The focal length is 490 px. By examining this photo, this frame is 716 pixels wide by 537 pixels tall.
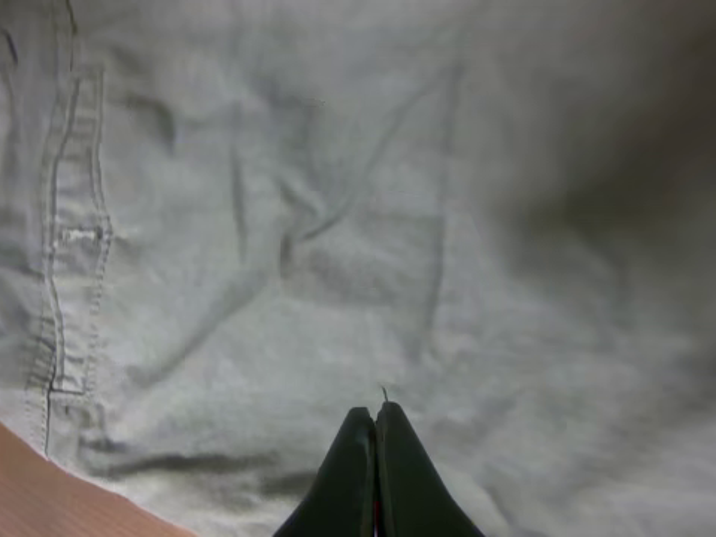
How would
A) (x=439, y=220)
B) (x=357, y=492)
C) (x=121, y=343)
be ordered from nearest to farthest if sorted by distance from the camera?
(x=357, y=492) < (x=439, y=220) < (x=121, y=343)

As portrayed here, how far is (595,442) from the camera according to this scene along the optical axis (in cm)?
13.6

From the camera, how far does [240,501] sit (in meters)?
0.181

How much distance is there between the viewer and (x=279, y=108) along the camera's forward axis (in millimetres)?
177

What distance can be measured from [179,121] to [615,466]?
0.608 ft

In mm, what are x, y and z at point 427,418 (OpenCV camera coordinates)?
(23, 49, 158)

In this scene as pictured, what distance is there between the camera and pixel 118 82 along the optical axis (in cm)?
19.4

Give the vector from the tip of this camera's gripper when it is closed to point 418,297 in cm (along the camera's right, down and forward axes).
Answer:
(1.7, -2.5, 6.4)

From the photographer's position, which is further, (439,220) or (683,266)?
(439,220)

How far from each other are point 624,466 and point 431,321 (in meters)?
0.068

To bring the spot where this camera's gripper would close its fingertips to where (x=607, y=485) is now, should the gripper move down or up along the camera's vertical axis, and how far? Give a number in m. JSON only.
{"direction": "down", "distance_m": 0.027}

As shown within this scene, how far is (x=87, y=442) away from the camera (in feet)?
0.649

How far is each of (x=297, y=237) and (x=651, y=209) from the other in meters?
0.112

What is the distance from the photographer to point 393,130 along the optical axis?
16.1cm

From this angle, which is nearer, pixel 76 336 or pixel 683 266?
pixel 683 266

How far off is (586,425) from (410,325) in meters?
0.060

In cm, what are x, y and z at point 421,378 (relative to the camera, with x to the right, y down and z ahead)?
(2.1, 3.6, 15.8)

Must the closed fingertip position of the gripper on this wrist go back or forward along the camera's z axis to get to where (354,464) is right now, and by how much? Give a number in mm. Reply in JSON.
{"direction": "back", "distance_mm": 26}

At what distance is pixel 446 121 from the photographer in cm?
15.2

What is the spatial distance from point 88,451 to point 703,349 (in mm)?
220

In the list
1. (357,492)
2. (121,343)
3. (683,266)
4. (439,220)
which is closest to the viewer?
(357,492)

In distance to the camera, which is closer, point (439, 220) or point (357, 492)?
point (357, 492)

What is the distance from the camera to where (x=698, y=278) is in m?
0.125

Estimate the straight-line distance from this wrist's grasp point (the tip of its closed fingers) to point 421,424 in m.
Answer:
0.069

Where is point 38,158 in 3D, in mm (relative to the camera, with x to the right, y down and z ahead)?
(-135, -46, 207)

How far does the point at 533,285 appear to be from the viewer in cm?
14.3

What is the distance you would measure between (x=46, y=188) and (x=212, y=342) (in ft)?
0.324
